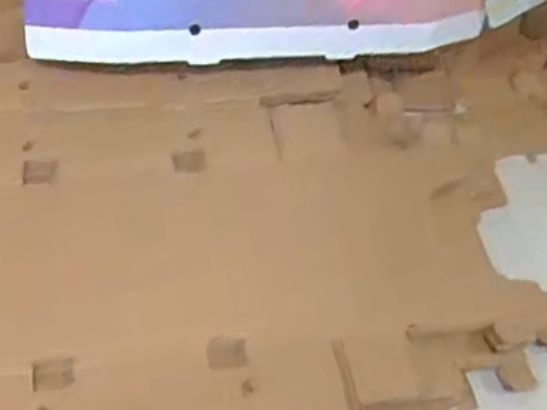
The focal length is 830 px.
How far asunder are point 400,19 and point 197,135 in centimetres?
29.0

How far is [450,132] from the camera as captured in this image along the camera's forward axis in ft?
3.406

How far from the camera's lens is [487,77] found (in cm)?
121.8

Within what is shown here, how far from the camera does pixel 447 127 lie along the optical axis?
1.038m

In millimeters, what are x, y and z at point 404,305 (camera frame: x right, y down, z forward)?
(143, 110, 929)

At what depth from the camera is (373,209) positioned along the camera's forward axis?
3.351 feet

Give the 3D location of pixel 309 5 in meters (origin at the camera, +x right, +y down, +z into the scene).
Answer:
(0.043, -0.244, 1.019)

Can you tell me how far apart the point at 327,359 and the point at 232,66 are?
16.14 inches

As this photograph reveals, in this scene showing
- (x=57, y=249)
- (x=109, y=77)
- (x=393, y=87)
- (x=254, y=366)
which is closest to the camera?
(x=254, y=366)

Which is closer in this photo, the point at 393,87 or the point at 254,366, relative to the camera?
the point at 254,366

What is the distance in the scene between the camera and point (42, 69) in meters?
1.029

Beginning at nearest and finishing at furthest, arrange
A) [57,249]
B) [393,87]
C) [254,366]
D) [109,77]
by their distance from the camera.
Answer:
[254,366], [57,249], [109,77], [393,87]

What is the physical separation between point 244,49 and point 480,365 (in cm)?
45.6

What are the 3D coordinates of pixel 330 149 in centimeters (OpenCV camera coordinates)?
(7.2, -7.1, 106.2)

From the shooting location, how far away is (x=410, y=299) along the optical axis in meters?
0.939

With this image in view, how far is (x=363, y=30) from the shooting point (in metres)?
1.051

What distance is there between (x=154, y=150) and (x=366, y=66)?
0.314 m

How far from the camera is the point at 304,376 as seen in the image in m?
0.848

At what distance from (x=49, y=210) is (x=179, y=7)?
28.4 cm

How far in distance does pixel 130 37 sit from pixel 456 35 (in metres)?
0.408

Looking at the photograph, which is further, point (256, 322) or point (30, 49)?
point (30, 49)

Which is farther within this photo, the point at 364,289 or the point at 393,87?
the point at 393,87

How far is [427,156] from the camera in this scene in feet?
3.423
